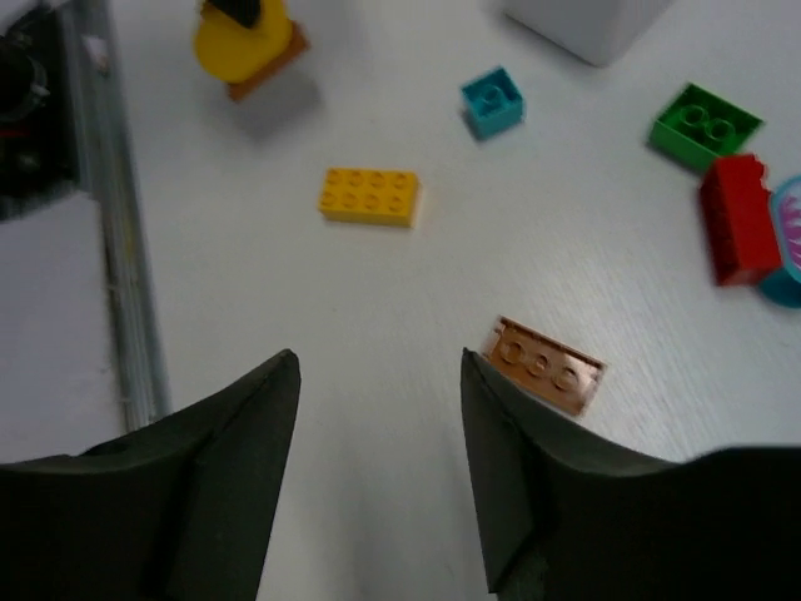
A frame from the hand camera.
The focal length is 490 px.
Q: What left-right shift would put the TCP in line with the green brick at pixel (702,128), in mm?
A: 179 millimeters to the right
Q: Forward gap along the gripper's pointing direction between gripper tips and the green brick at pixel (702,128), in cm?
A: roughly 17.6 centimeters
